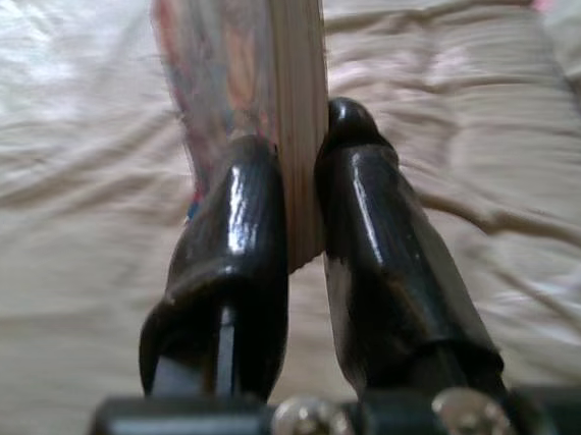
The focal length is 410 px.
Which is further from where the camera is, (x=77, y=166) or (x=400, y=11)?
(x=400, y=11)

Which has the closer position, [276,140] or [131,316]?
[276,140]

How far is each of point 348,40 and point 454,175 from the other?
0.891 ft

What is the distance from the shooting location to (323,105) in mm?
77

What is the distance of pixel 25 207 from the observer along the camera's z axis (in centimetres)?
41.2

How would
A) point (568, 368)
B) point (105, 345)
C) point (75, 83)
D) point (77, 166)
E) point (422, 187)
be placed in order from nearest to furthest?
point (568, 368) < point (105, 345) < point (422, 187) < point (77, 166) < point (75, 83)

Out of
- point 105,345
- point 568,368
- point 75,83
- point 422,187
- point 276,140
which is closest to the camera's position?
point 276,140

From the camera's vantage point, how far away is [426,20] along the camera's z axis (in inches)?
21.54

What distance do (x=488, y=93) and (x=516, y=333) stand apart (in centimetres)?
28.5

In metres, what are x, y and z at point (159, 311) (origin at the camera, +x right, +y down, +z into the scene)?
(-0.024, 0.017, 0.073)

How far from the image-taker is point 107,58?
58.0 centimetres

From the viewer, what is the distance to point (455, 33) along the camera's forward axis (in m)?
0.525

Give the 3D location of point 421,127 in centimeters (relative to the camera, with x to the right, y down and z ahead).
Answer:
(13.9, -9.5, 42.5)

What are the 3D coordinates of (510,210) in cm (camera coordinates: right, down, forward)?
(18.8, -0.6, 34.4)

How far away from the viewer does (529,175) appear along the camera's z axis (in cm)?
36.8

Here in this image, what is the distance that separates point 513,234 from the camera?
12.96 inches

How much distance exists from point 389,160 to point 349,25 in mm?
557

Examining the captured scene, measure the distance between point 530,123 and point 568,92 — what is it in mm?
70

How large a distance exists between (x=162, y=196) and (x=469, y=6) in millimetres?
490

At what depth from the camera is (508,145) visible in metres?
0.397

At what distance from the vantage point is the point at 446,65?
19.19 inches

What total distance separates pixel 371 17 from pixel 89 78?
1.340 feet

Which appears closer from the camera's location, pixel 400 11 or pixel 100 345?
pixel 100 345
